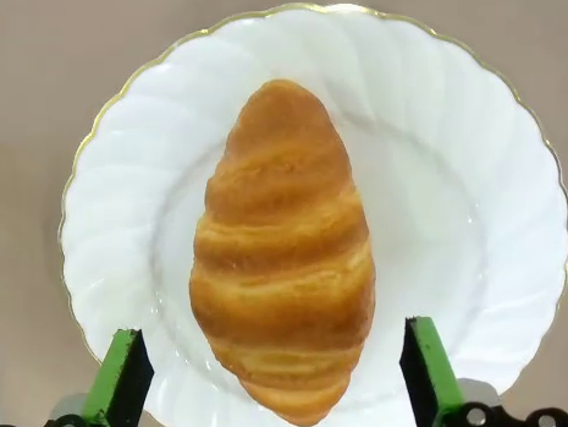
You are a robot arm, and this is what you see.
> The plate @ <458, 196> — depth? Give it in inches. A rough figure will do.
Maybe 6 in.
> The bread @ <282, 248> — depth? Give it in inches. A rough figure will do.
Maybe 5 in.
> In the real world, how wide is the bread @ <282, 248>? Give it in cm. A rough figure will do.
The bread @ <282, 248>: about 6 cm.
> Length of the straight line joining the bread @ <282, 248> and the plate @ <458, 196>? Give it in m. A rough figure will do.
Looks like 0.07 m.
